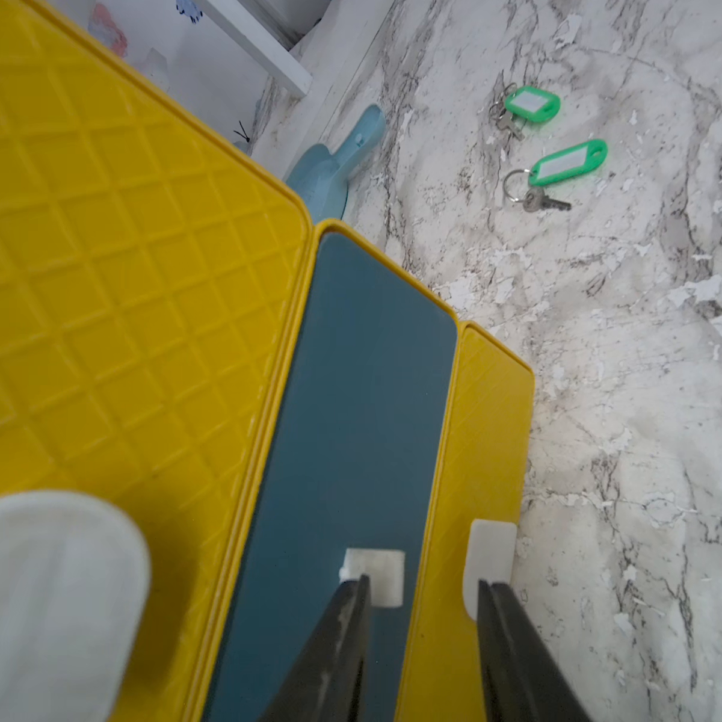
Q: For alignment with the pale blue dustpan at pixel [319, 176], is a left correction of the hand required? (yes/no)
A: yes
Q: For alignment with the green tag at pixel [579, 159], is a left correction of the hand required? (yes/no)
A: no
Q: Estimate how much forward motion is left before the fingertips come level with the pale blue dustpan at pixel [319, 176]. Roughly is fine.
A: 16 inches
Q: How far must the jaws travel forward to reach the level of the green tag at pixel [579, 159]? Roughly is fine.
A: 8 inches
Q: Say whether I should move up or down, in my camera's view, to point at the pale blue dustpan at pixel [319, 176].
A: up
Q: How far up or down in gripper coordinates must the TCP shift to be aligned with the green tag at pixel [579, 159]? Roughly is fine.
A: 3 inches up
